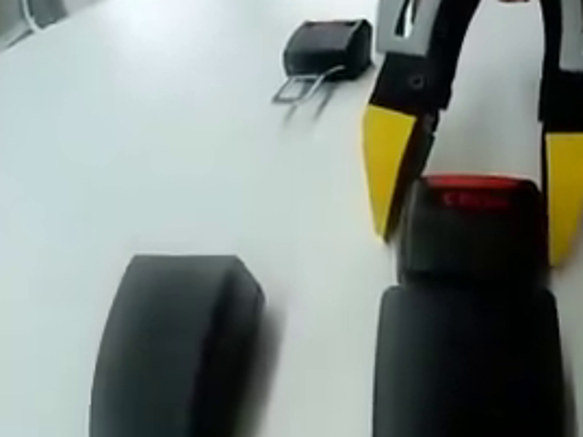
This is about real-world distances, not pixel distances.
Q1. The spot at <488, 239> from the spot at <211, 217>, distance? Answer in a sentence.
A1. In the real scene, the spot at <488, 239> and the spot at <211, 217> are separated by 12.8 centimeters, point to point.

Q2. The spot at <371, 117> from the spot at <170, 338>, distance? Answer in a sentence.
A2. In the real scene, the spot at <371, 117> and the spot at <170, 338> are separated by 10.6 centimeters, point to point.

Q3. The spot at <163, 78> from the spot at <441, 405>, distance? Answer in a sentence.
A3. In the real scene, the spot at <163, 78> and the spot at <441, 405> are separated by 32.2 centimeters, point to point.

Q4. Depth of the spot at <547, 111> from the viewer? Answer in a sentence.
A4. The spot at <547, 111> has a depth from the camera of 13.8 centimeters.

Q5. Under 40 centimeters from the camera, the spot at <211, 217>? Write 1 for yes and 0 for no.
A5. 1

